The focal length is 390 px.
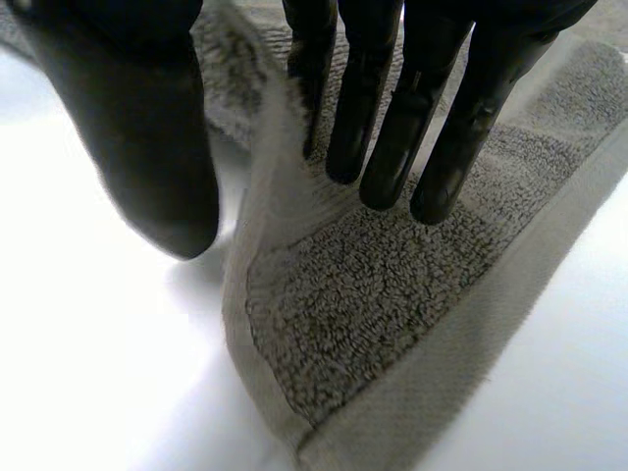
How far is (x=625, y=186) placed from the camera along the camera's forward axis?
0.628 feet

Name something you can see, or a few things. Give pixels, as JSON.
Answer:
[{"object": "towel", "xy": [373, 294]}]
